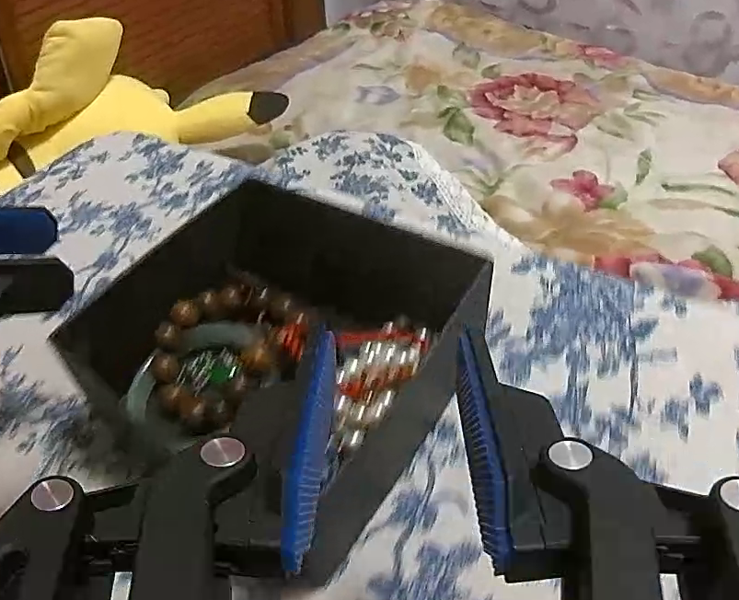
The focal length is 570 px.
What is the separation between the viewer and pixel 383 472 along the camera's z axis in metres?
0.191

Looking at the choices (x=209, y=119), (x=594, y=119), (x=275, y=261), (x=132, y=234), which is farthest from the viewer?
(x=594, y=119)

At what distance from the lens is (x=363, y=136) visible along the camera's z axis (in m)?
0.784

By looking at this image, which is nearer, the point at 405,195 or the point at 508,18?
the point at 405,195

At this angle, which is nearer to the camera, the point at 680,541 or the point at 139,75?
the point at 680,541

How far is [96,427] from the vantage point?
0.775 ft

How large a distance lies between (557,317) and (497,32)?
1185 mm

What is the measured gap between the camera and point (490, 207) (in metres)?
0.766

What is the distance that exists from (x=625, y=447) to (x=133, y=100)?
68.8 cm

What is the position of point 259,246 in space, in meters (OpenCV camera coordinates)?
(-0.055, -0.026, 0.283)

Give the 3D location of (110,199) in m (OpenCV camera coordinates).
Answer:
(-0.183, -0.065, 0.368)

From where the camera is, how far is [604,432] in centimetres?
21.8

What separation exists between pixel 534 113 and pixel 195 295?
89.5 centimetres

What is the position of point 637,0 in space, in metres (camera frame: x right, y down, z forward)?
(0.923, -0.997, 1.588)

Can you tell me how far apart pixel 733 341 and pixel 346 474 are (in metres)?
0.201

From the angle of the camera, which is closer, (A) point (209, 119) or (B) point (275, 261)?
(B) point (275, 261)

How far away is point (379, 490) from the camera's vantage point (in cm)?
19.6

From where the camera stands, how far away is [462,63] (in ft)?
3.794

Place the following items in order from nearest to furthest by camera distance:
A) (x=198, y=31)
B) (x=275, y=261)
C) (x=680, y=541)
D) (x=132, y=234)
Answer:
(x=680, y=541) → (x=275, y=261) → (x=132, y=234) → (x=198, y=31)

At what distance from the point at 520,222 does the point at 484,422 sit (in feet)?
2.254

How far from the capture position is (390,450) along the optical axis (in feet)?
0.614

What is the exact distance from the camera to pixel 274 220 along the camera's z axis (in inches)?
10.60

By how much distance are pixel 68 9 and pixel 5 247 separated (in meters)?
0.849
